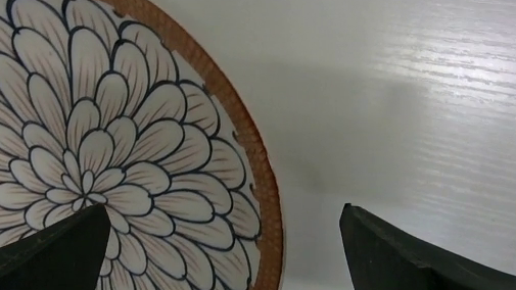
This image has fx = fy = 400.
is the scale-patterned plate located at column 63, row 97 on the gripper's right side
Write 1 for yes and 0 for no.
0
What's the along-axis gap between the gripper tips and the scale-patterned plate, in cm? Number only.
5.8
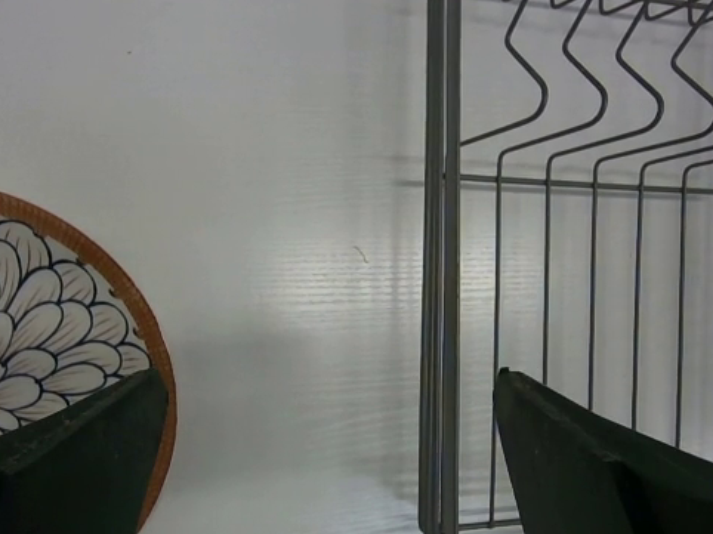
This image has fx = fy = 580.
is the scale-patterned plate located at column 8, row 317 on the gripper's right side
Write 1 for yes and 0 for no.
0
What's the along-axis gap between the gripper tips and the dish rack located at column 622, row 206, in cm? Number only.
19.4
